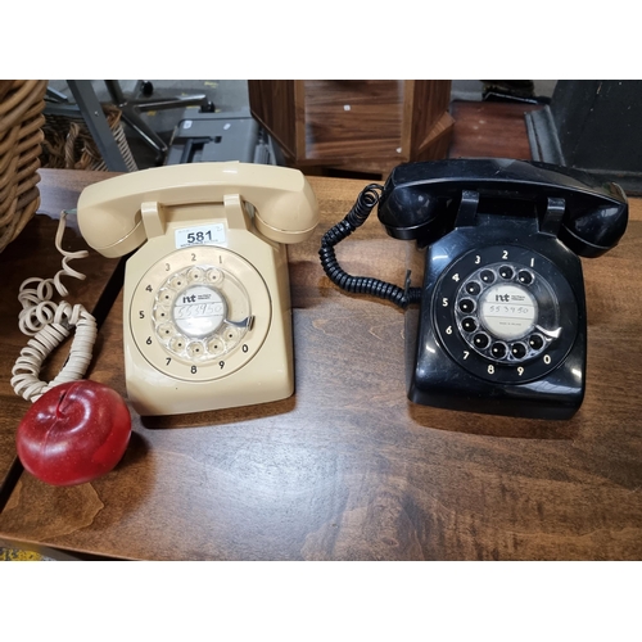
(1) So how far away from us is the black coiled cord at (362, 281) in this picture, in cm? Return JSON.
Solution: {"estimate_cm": 80.5}
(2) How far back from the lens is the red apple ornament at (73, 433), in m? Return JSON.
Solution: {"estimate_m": 0.636}
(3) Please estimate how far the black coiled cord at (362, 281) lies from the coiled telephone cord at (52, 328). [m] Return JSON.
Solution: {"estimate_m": 0.319}
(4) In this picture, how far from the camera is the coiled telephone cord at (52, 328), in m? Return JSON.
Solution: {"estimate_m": 0.775}
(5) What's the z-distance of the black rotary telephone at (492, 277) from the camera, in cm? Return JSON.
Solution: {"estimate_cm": 71.4}
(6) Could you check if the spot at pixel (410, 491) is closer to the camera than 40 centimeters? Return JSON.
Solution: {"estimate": false}
